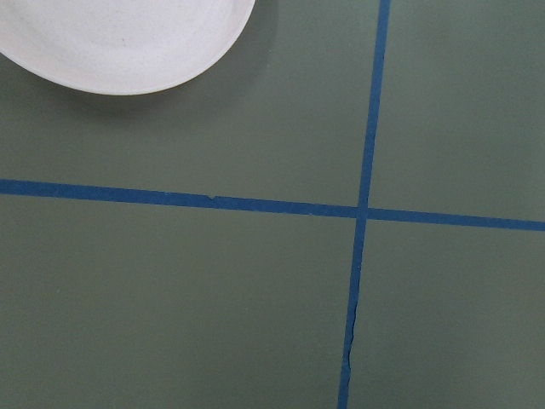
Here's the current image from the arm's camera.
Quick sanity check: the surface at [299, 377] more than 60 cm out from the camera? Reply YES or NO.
NO
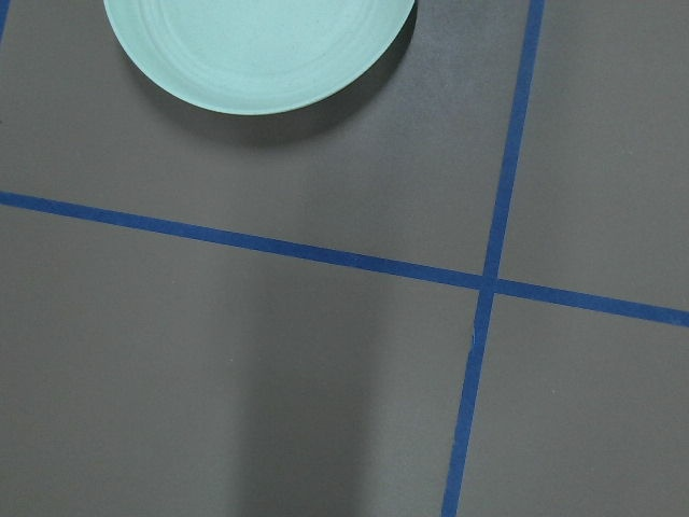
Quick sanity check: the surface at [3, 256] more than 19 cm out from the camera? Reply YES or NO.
YES
